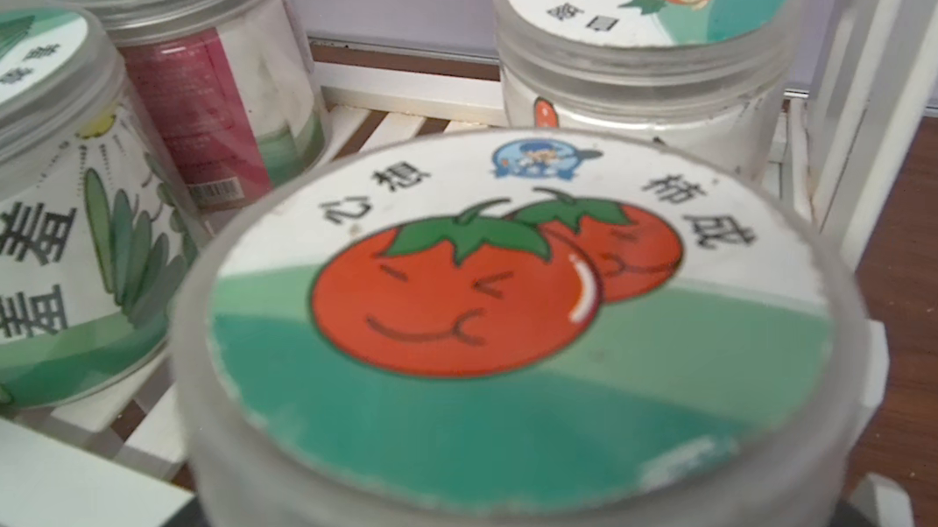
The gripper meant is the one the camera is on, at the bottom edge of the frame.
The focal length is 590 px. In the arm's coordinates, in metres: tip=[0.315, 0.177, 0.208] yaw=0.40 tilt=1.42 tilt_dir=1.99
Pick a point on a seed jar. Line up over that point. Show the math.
Seed jar: at (642, 18)
Spot straight below the gripper: (525, 518)
Gap right in the picture ≈ 0.039 m
Gap up in the picture ≈ 0.110 m
Picture right, in the arm's axes = (cos(yaw), sin(yaw)) = (cos(0.40), sin(0.40)) = (0.921, 0.389)
Picture up, in the arm's axes = (-sin(yaw), cos(yaw)) = (-0.389, 0.921)
Move = gap right × picture right + gap up × picture up = 0.039 × (0.921, 0.389) + 0.110 × (-0.389, 0.921) = (-0.007, 0.116) m
Goal = tip + move = (0.315, 0.177) + (-0.007, 0.116) = (0.308, 0.293) m
Distance to move = √((-0.007)² + 0.116²) = 0.116 m
Already lined up (within 0.02 m)? 0.116 ≥ 0.02, so no
